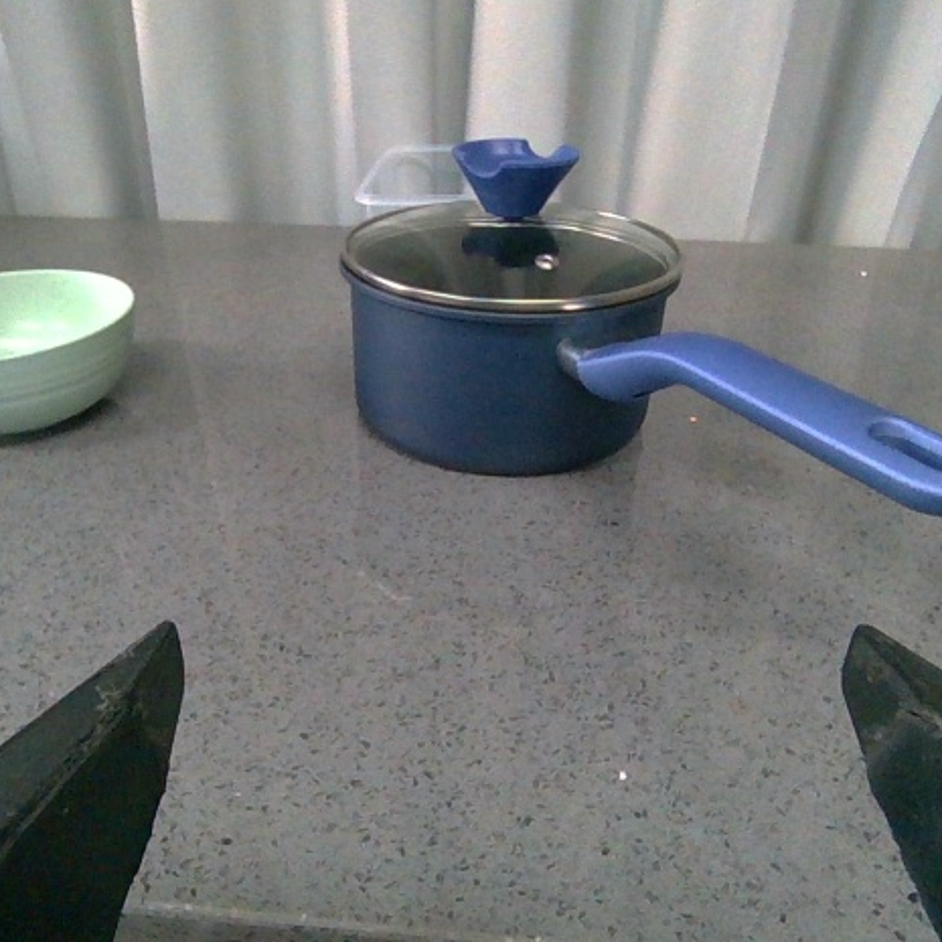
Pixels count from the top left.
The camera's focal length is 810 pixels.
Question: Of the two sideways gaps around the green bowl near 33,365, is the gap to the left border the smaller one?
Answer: yes

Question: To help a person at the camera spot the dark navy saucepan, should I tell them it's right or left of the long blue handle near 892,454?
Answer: left

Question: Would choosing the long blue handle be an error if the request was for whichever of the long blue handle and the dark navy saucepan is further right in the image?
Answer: no

